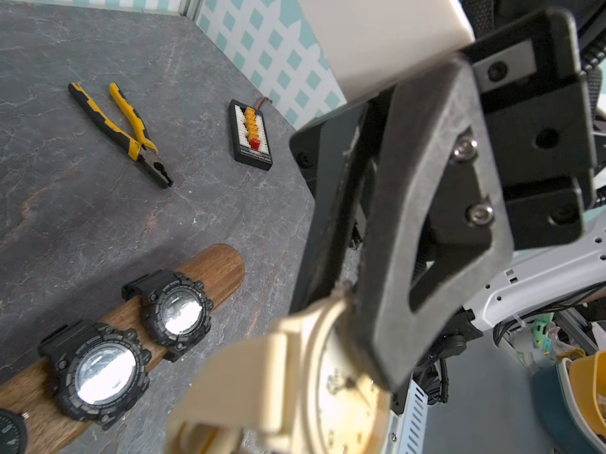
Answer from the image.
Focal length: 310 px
<question>what is distance of the cream watch at column 327, row 394 to the camera</question>
<answer>Its depth is about 2.3 inches.</answer>
<question>Distance from point column 584, row 337 to the cream watch at column 327, row 394?</question>
<answer>Around 51.6 inches, point to point.</answer>
<question>the depth at point column 161, row 164?</question>
<answer>About 16.7 inches.</answer>
<question>What is the depth value of point column 216, row 361?</question>
<answer>Looks like 2.5 inches.</answer>
<question>Quick one: depth of point column 133, row 445?</question>
<answer>The camera is 10.3 inches from point column 133, row 445.</answer>
<question>farther from camera: point column 159, row 187 or point column 325, row 138?</question>
<answer>Point column 159, row 187 is deeper.</answer>
<question>Depth check: which is nearer the camera, point column 52, row 82 or point column 584, row 337?</question>
<answer>That would be point column 52, row 82.</answer>
